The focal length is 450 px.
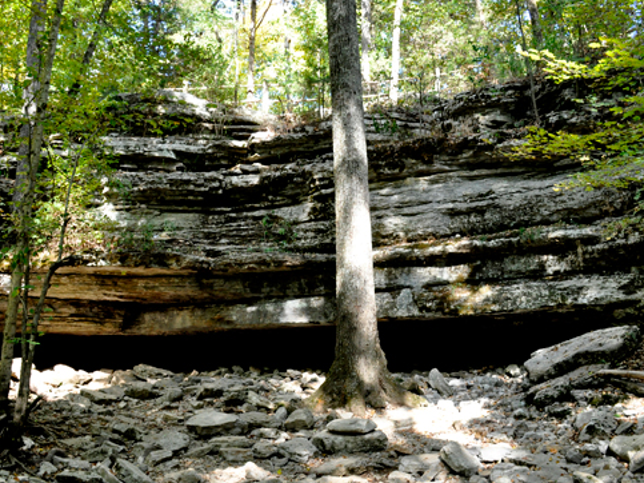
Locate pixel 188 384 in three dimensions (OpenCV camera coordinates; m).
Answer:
(-2.26, 2.43, 7.65)

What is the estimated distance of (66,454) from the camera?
173 inches

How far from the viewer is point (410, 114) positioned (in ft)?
38.0

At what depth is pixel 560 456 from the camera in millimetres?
4123

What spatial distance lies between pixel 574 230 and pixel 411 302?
308 centimetres

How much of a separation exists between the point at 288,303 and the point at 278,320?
39cm

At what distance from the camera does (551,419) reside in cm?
509

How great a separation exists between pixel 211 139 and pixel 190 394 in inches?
261

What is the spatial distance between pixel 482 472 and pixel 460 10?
2128 centimetres

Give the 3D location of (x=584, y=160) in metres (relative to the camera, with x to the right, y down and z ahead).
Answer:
(4.05, -1.25, 6.82)

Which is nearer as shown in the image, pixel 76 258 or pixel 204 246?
pixel 76 258

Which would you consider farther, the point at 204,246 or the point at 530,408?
the point at 204,246

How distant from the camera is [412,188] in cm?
954

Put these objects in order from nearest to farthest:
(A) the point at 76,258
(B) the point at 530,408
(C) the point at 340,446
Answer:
(C) the point at 340,446 → (B) the point at 530,408 → (A) the point at 76,258

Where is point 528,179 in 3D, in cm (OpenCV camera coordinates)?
(420, -126, 900)

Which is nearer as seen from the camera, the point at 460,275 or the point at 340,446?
the point at 340,446

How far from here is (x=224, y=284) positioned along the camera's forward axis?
28.7ft

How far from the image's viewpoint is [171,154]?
10827 millimetres

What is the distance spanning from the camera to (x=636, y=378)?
506 centimetres

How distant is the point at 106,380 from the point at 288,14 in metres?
20.3

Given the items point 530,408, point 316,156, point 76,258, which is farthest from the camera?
point 316,156

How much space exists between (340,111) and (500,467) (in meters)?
4.98

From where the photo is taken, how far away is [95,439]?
4.88 m
